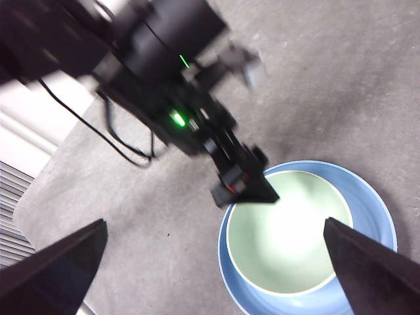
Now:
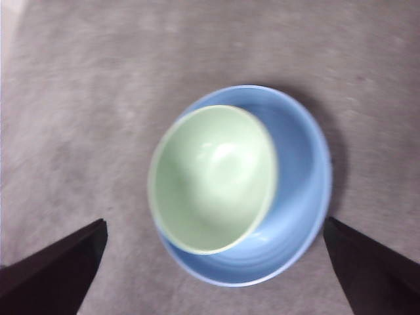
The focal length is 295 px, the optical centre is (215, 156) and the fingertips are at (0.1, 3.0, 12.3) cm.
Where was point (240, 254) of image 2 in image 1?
[279, 305]
